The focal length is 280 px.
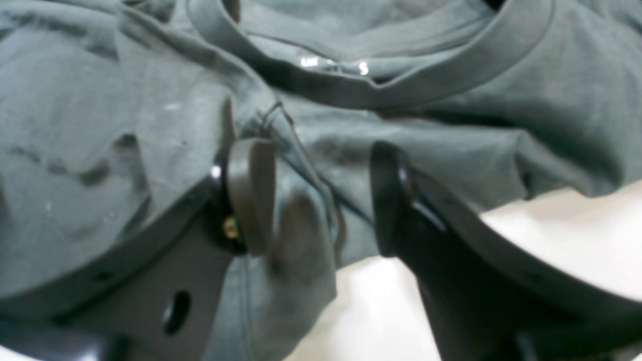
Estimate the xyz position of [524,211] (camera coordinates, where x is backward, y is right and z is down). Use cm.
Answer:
(-14.7, 11.0, 1.6)

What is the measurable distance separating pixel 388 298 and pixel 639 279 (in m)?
0.133

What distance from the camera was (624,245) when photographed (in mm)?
142

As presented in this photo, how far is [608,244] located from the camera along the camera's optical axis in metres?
0.143

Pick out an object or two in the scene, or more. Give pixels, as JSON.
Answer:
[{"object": "collar", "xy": [381, 89]}]

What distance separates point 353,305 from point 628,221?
6.01 inches

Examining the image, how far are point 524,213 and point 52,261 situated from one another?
267 millimetres

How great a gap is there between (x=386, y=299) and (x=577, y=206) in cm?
11.3

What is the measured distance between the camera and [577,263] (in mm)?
145

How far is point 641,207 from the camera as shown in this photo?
0.141 meters

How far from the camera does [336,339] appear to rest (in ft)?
0.515

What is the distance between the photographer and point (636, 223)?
14.2 centimetres

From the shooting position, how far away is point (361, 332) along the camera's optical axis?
15.5 centimetres

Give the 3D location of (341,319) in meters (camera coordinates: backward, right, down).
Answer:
(-0.156, 0.011, 0.079)

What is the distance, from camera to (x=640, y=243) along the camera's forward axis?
0.142 metres
